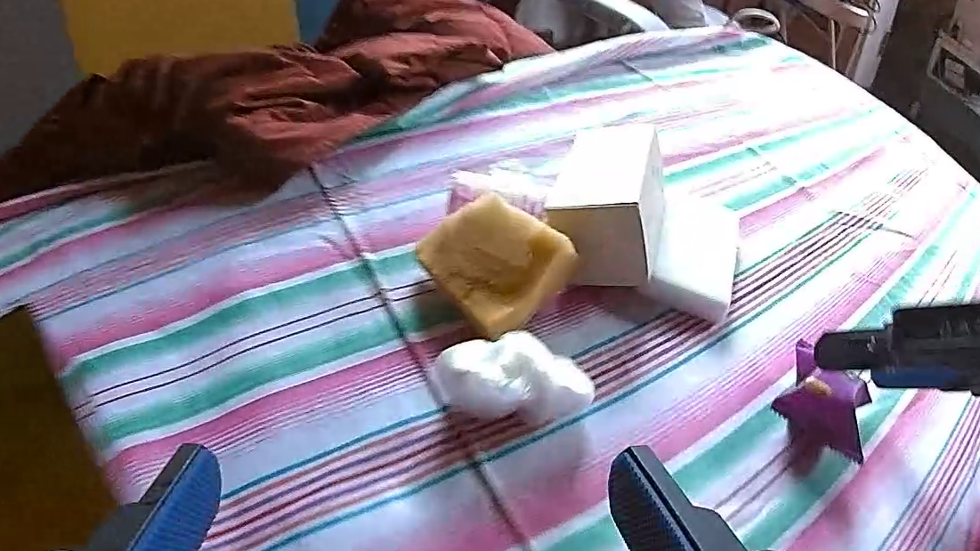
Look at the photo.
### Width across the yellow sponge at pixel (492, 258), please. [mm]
Probably around 56 millimeters.

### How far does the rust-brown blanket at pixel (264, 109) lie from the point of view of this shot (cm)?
The depth is 34.8 centimeters.

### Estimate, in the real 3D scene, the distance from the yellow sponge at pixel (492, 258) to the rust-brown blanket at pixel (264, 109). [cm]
Looks like 20.0 centimeters.

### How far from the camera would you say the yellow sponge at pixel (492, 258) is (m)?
0.255 meters from the camera.

